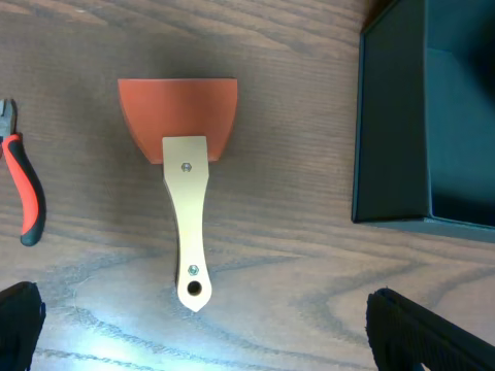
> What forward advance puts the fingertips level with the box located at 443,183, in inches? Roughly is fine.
The box located at 443,183 is 8 in ahead.
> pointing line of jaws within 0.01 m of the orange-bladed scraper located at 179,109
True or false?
False
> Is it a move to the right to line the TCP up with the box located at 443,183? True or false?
True
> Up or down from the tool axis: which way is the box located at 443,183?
Move the gripper down.
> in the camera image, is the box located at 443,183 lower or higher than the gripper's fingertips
In the camera image, the box located at 443,183 appears higher than the gripper's fingertips.
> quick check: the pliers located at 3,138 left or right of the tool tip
My answer: left.
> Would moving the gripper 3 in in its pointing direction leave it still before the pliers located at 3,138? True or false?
True
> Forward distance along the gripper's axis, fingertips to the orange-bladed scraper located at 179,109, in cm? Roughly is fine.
The orange-bladed scraper located at 179,109: 19 cm.
